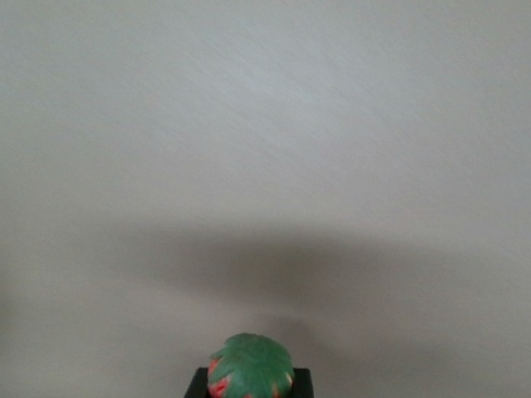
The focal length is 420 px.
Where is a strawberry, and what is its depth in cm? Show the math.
Location: (251, 371)
Edges: (209, 379), (290, 390)
Size in pixels = √((290 − 209)² + (390 − 379)²) = 82 px
True size ≈ 2.8 cm
Distance from the camera = focal length × true size ÷ size in pixels = 420 × 2.8 ÷ 82 = 14.3 cm
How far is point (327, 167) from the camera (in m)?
0.20
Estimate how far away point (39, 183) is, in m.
0.21
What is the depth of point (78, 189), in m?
0.21
